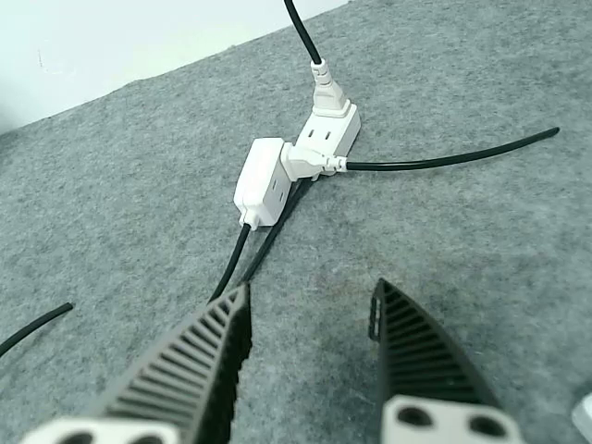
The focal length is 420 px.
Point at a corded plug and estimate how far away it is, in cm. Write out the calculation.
Pixel: (264, 182)
Opposite edges: (250, 224), (279, 138)
Apparent span = √((279 − 250)² + (224 − 138)²) = 91 px
Actual span ≈ 5.6 cm
Distance from the camera = focal length × actual span / apparent span = 420 × 5.6 / 91 = 25.8 cm
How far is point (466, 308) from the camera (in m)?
0.19
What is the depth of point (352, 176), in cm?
26.6
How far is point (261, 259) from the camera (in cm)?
24.1
